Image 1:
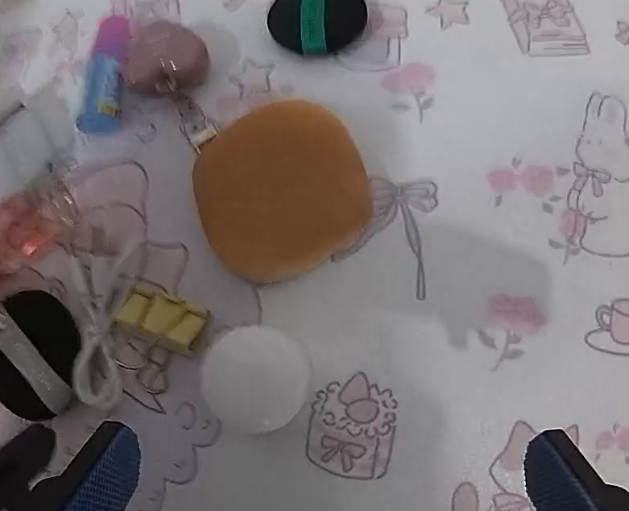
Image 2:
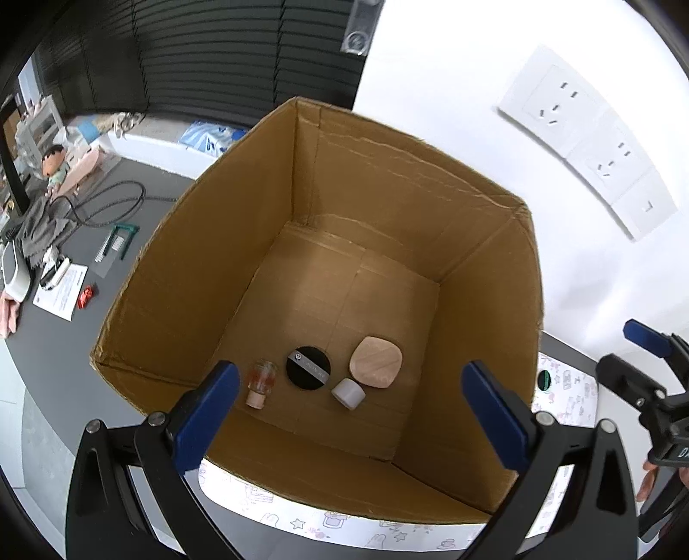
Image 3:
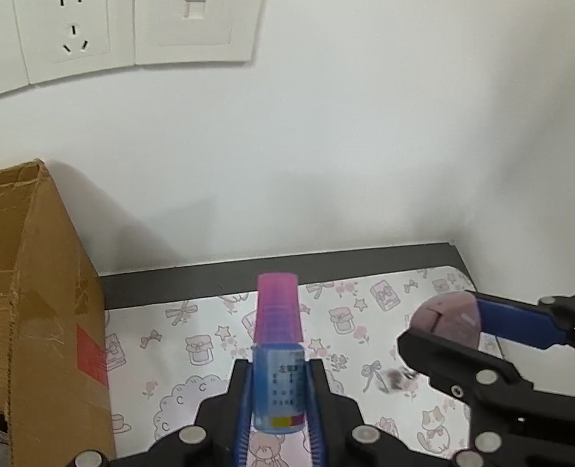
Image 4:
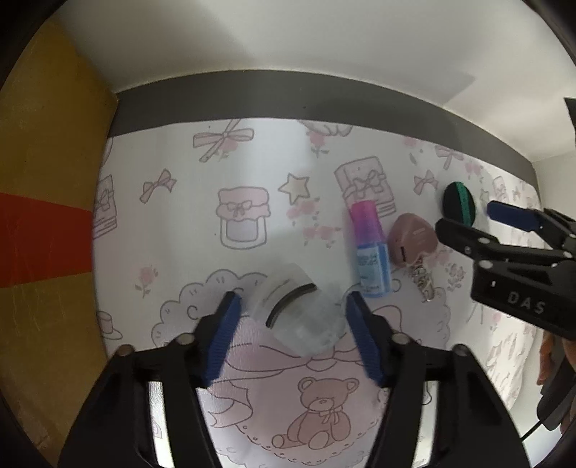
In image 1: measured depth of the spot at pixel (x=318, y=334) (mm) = 166
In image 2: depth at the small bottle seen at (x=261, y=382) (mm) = 288
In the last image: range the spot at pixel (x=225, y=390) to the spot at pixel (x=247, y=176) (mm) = 140
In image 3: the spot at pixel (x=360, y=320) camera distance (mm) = 422
